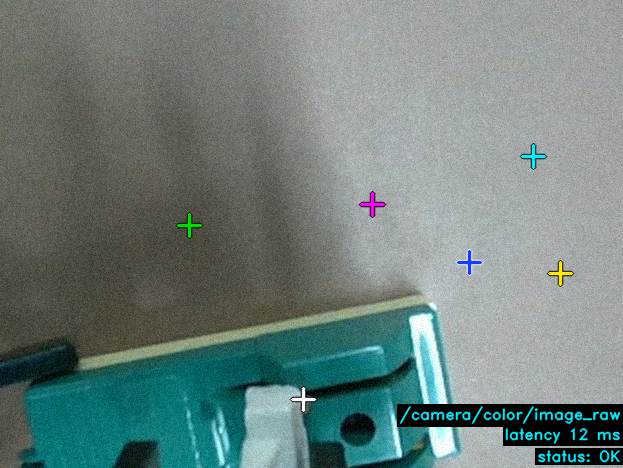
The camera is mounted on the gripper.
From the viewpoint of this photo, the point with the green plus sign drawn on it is 8.6 inches away.
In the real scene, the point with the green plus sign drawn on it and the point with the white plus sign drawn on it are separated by 2.8 inches, point to point.
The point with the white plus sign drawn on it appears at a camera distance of 7.0 inches.
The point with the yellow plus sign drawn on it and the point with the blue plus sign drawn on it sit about 1.1 inches from each other.
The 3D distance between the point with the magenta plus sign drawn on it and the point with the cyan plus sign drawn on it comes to 2.1 inches.
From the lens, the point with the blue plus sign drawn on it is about 8.8 inches away.
